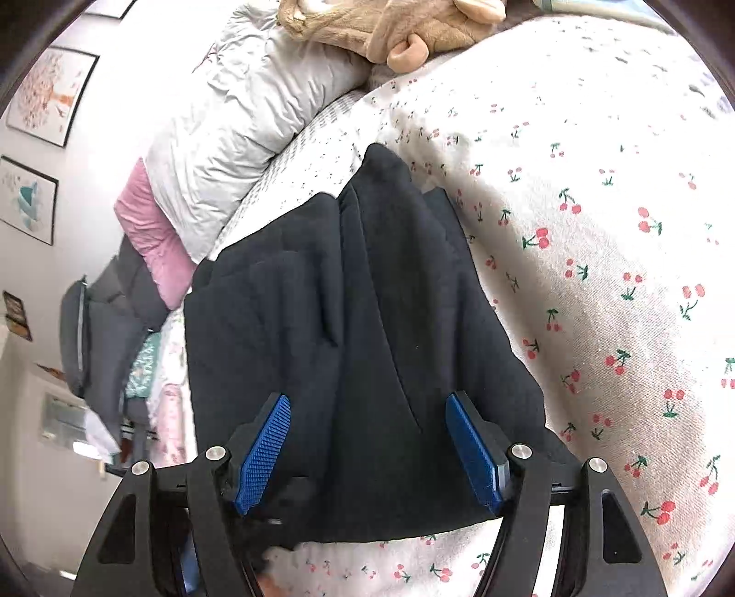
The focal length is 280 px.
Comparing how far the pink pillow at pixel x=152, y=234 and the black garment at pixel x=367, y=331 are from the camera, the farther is the pink pillow.
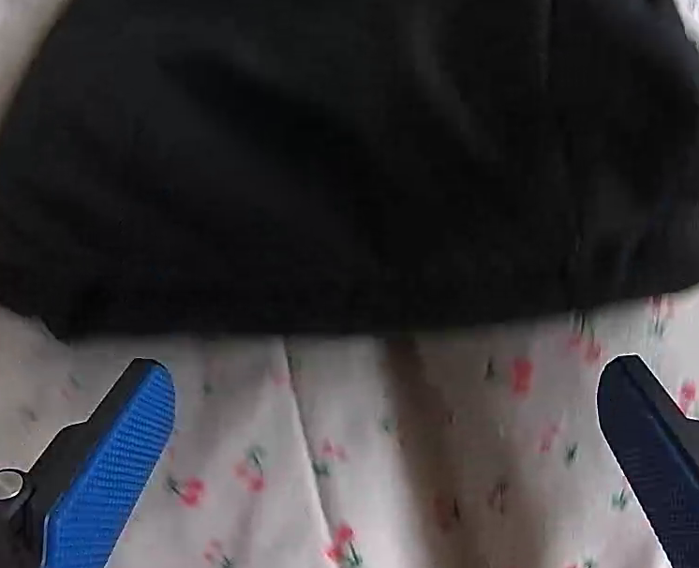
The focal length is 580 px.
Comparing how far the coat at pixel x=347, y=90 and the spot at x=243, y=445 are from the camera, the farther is the spot at x=243, y=445.
